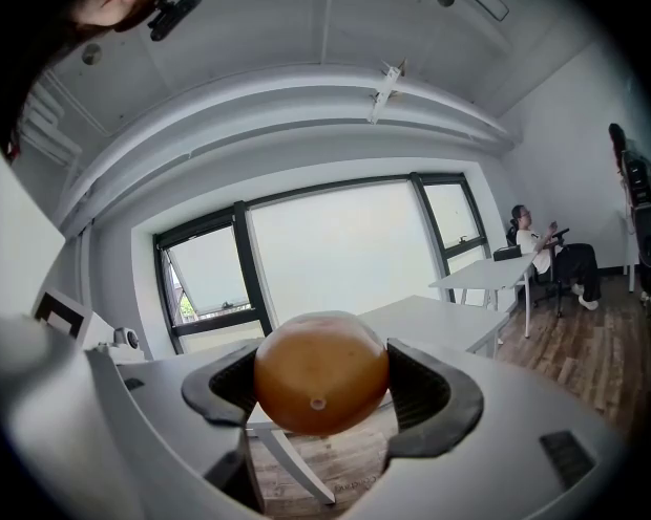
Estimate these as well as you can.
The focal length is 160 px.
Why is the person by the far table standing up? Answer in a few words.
They aren't; they're sitting down.

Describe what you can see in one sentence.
My gripper is holding a rounded orange-brown object in a room with white tables, large windows and a person seated on a chair at the right.

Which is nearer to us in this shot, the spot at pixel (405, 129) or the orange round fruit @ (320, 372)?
The orange round fruit @ (320, 372).

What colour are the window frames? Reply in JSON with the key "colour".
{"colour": "black"}

